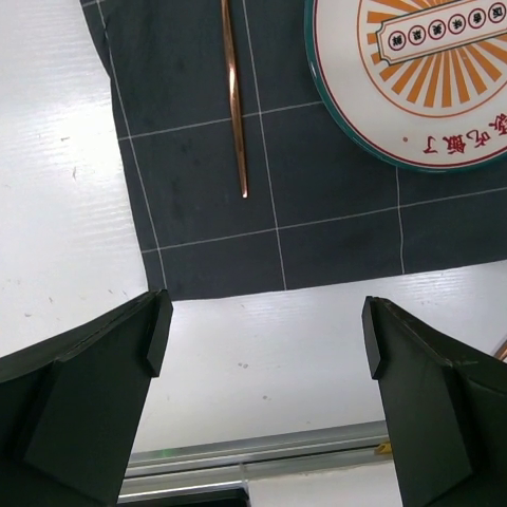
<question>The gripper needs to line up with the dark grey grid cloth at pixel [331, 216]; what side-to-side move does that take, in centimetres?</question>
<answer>4.4 centimetres right</answer>
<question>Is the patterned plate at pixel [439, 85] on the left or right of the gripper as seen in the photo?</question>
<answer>Right</answer>
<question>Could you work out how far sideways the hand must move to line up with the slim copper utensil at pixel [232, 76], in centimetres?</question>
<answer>3.0 centimetres left</answer>
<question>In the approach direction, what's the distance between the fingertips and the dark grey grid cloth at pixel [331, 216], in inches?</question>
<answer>6.0 inches</answer>
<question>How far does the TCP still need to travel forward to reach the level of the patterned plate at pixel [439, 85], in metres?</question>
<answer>0.203 metres</answer>
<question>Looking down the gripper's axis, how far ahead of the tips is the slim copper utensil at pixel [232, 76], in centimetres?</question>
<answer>20.2 centimetres</answer>
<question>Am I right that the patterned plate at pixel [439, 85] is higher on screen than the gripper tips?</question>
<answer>Yes</answer>
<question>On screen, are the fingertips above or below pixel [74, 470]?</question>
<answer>Above</answer>
